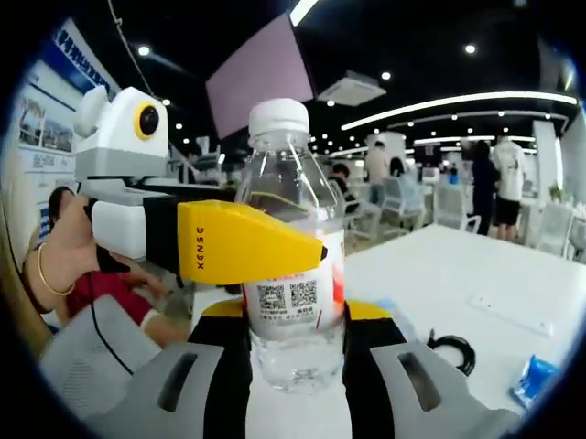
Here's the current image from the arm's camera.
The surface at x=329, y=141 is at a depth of 16.6 feet.
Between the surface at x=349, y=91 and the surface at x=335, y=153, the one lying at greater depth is the surface at x=335, y=153.
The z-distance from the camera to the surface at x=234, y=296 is 1.5 feet.
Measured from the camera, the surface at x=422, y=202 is 8.5 feet away.
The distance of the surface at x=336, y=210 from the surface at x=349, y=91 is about 11.3 feet.
